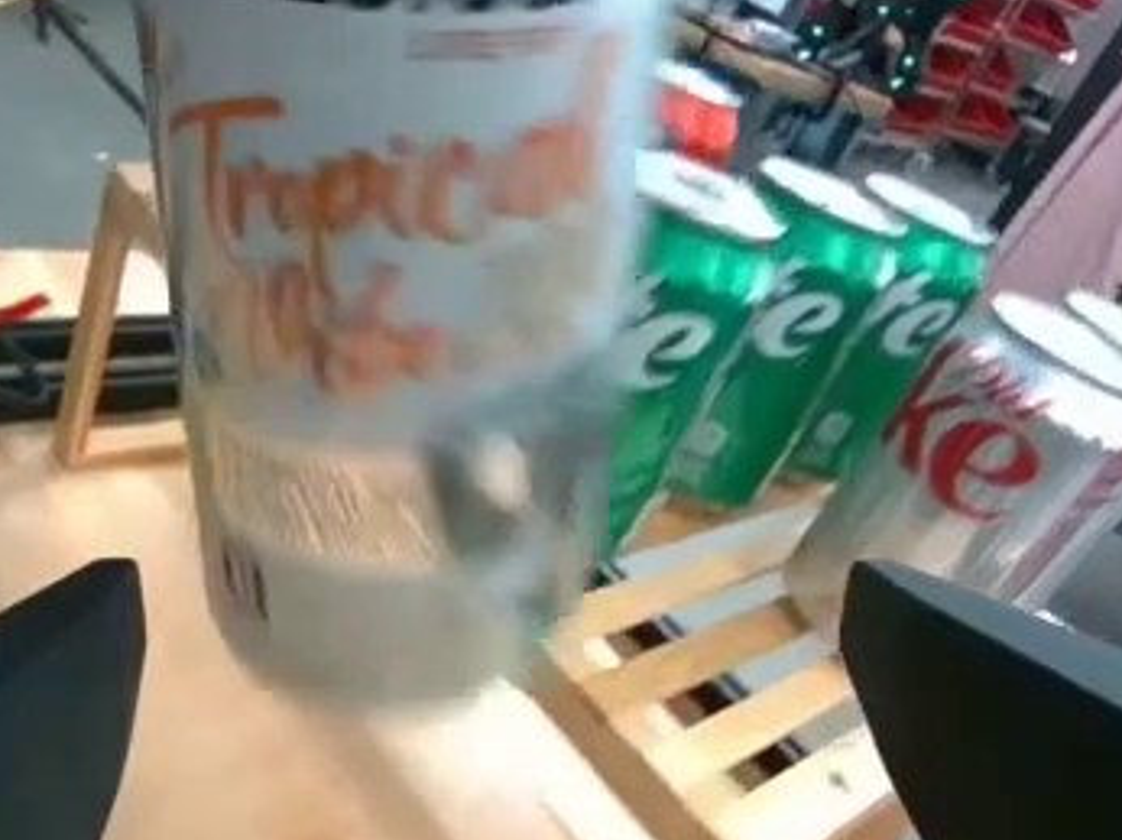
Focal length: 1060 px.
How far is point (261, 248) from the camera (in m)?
0.104
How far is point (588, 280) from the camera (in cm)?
11.2
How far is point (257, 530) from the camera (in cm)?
12.7
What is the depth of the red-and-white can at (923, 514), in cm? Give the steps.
Actual size ≈ 12.3 cm
Edges: (814, 623), (1099, 339)
Size in the image = √((1099 - 814)² + (623 - 339)²) = 402 px
Depth = focal length · actual size / size in the image = 1060 · 12.3 / 402 = 32.4 cm
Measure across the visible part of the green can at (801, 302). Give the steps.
Actual size ≈ 12.2 cm
Edges: (743, 507), (837, 180)
Size in the image = √((837 - 743)² + (507 - 180)²) = 340 px
